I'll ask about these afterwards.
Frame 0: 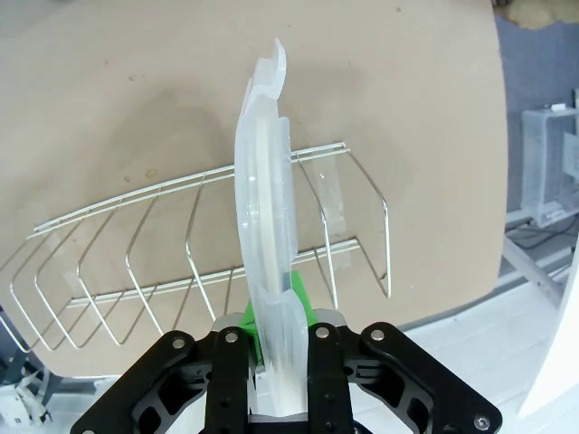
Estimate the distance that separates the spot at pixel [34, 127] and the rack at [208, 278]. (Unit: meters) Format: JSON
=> {"value_m": 0.212}
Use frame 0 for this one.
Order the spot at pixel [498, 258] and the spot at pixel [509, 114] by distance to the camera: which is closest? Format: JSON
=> {"value": "spot at pixel [498, 258]"}
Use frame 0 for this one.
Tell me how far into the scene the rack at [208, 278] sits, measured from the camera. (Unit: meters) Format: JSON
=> {"value_m": 0.288}
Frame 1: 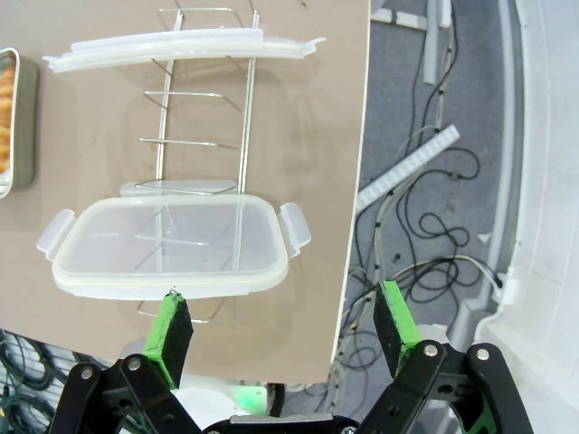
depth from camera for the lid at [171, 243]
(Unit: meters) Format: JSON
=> {"value_m": 0.249}
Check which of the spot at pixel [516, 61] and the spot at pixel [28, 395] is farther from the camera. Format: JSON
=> {"value": "spot at pixel [516, 61]"}
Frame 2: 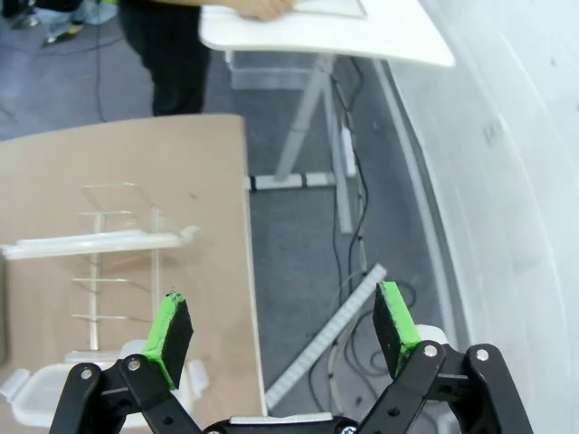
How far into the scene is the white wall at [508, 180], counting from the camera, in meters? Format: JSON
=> {"value_m": 1.026}
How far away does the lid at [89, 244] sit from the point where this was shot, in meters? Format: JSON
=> {"value_m": 0.240}
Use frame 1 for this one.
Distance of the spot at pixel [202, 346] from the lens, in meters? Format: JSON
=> {"value_m": 0.379}
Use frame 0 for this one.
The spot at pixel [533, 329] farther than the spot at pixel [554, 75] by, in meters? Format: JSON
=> {"value_m": 0.186}
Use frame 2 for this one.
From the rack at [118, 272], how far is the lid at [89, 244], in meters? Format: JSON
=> {"value_m": 0.166}
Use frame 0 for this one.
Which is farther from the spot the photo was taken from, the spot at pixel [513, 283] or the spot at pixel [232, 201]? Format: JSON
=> {"value": "spot at pixel [513, 283]"}
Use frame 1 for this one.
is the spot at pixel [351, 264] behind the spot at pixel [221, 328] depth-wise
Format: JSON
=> {"value": true}
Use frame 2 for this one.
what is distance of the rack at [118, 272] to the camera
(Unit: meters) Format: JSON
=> {"value_m": 0.389}
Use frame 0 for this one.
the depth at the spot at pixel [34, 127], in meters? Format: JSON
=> {"value_m": 0.215}
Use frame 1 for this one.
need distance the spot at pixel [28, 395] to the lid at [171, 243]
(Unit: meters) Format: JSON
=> {"value_m": 0.763}
